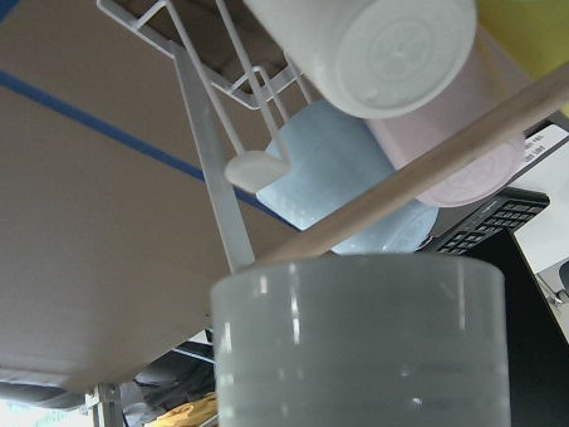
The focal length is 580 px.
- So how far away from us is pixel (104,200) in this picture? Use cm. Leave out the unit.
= 46.5
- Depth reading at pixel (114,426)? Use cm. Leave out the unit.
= 73.1
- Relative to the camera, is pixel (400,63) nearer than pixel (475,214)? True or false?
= true
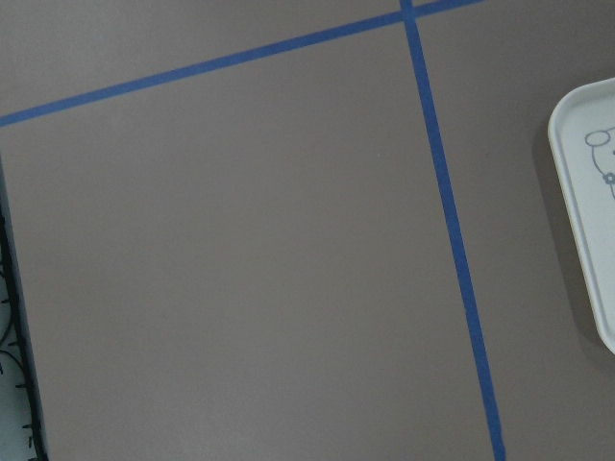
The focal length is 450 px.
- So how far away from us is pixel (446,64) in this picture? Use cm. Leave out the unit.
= 36.3
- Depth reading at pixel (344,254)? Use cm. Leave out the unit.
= 37.3
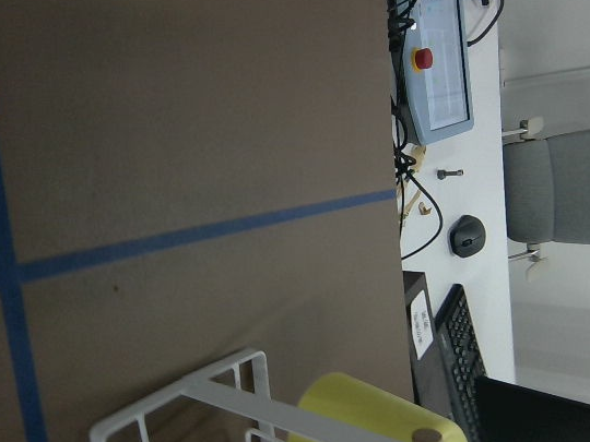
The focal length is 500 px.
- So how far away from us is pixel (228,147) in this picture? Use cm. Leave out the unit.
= 36.1
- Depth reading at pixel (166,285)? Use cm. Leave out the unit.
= 32.0
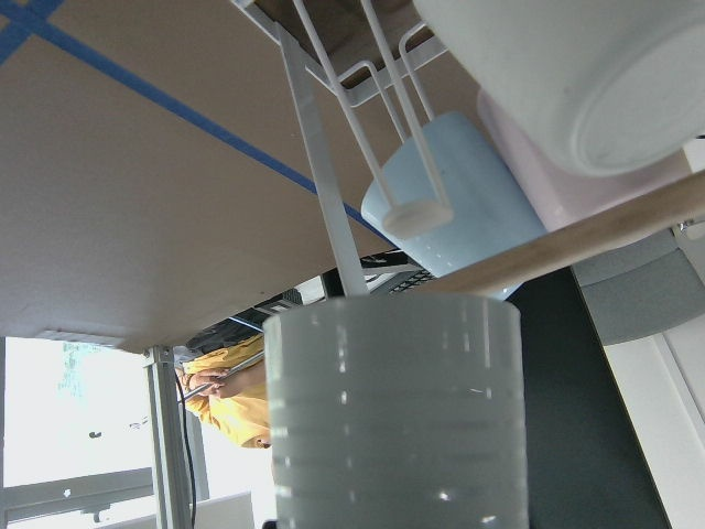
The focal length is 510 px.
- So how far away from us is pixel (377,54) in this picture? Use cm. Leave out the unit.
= 30.8
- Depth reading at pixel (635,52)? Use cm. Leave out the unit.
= 10.9
